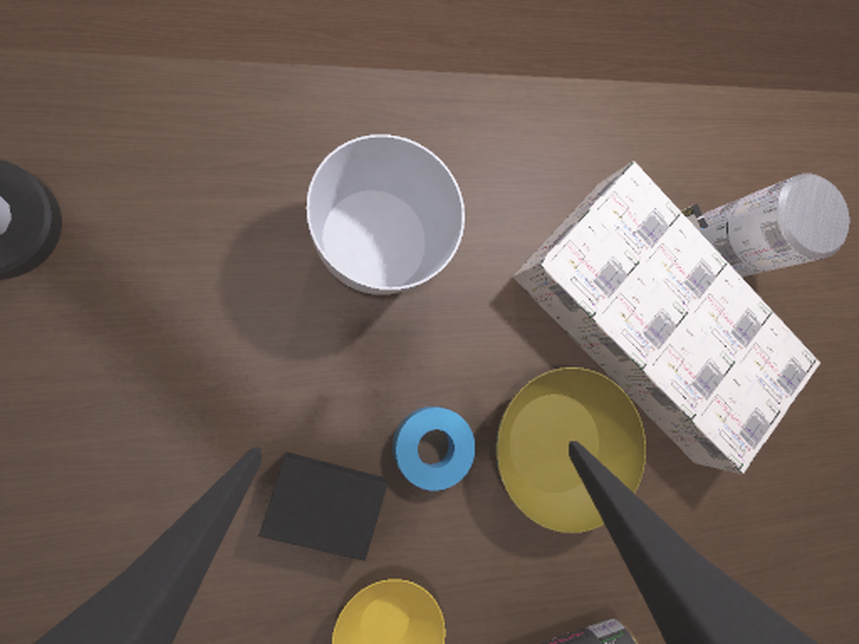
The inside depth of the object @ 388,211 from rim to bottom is 84 millimeters.
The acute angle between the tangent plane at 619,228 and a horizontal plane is 0°.
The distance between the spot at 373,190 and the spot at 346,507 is 268 millimeters.
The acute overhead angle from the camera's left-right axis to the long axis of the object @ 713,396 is 44°.
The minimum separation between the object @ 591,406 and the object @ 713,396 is 17 millimeters.
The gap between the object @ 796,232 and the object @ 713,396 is 17 millimeters.
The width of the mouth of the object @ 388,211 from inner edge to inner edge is 111 millimeters.
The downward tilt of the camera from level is 76°.
